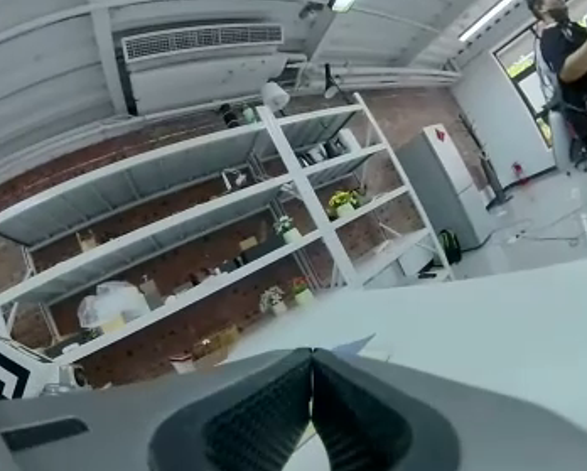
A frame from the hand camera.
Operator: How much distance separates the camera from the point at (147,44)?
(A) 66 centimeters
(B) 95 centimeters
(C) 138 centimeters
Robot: C
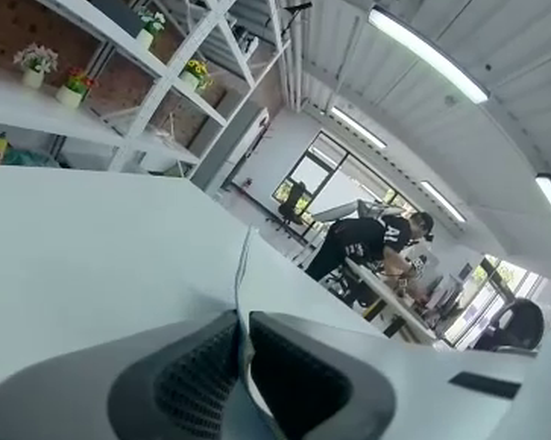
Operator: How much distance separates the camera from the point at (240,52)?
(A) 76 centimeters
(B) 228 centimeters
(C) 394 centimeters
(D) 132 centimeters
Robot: D
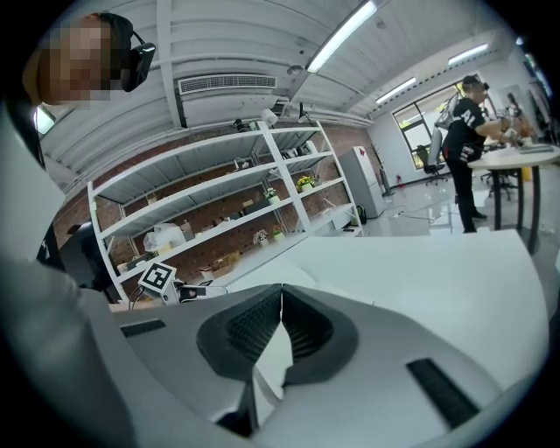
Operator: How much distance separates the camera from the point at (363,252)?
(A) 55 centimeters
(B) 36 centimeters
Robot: B
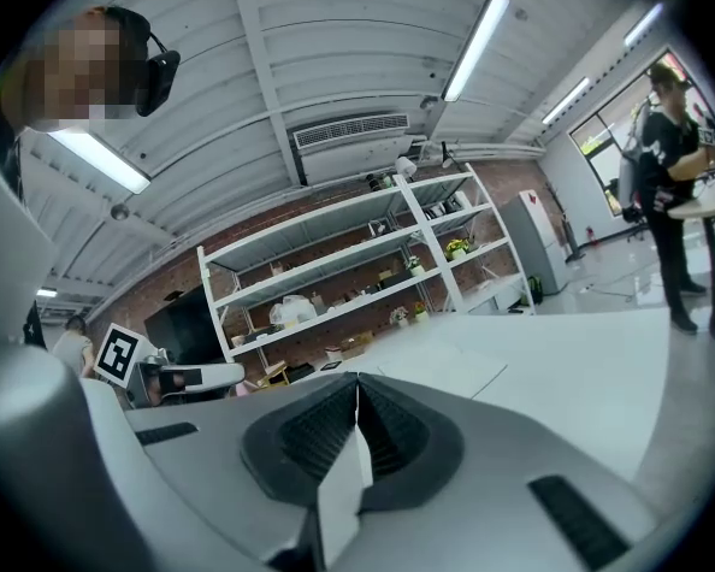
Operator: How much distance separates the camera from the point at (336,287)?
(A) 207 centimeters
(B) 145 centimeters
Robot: A
